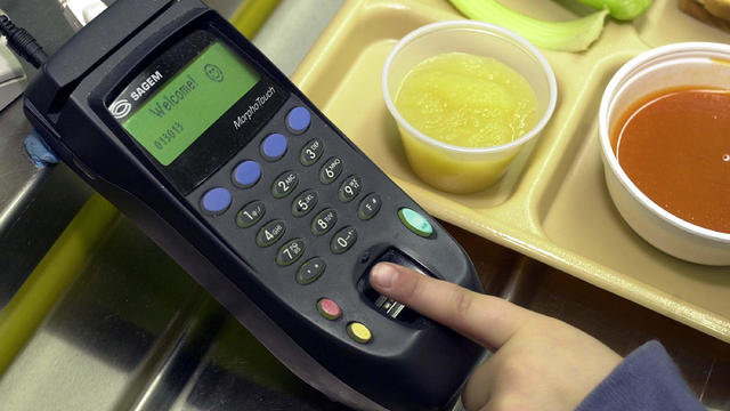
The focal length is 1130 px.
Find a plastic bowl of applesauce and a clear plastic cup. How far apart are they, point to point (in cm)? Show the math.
Plastic bowl of applesauce: at (467, 102), depth ~ 45.8 cm
Clear plastic cup: at (460, 158), depth ~ 44.3 cm
Gap in the image plane ~ 2.4 cm
Depth gap = 45.8 - 44.3 = 1.5 cm
Straight-line distance = sqrt(gap in the image plane**2 + depth gap**2) = sqrt(2.4**2 + 1.5**2) = 2.8 cm
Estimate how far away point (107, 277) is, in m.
0.432
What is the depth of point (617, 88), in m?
0.455
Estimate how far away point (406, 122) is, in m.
0.450
